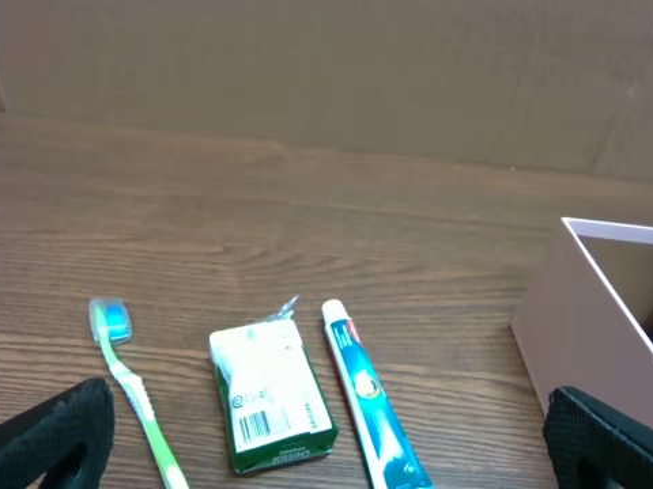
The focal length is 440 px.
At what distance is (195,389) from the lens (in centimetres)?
27.6

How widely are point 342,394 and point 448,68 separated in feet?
1.397

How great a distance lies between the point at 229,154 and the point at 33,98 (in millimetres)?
269

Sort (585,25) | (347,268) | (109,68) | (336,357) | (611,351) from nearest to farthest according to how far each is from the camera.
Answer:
(611,351)
(336,357)
(347,268)
(585,25)
(109,68)

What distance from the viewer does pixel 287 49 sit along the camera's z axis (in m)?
0.529

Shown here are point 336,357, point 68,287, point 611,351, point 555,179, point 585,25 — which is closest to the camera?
point 611,351

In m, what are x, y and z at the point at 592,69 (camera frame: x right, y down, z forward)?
(0.327, -0.215, 0.534)

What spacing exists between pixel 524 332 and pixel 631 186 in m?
0.420

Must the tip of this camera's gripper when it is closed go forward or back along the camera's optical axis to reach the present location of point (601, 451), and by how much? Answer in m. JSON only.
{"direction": "back", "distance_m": 0.020}

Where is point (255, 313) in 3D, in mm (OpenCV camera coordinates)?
(-54, 52, 335)

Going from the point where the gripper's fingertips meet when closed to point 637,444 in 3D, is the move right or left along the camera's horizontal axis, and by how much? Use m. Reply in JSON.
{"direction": "right", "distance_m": 0.048}

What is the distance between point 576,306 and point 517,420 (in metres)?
0.083

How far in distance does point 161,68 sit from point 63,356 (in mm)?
390

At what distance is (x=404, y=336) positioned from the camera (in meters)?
0.331

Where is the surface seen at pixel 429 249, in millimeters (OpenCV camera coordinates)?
(100, 5, 429)

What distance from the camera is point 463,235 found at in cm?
45.5

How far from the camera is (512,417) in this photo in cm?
28.2

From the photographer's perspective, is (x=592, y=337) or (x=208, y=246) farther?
(x=208, y=246)

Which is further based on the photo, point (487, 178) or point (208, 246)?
point (487, 178)

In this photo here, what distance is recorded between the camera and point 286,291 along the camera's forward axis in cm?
35.9

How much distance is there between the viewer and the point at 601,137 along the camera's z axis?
0.584 m

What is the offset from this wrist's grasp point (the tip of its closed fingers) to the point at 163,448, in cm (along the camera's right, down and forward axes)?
(-8.7, 7.4, 13.8)

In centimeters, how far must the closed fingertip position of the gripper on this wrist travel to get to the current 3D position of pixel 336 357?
19.9

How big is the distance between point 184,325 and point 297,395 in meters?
0.115

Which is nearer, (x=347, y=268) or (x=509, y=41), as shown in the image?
(x=347, y=268)

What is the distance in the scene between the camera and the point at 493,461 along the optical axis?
0.840 feet

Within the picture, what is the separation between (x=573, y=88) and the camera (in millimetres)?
548
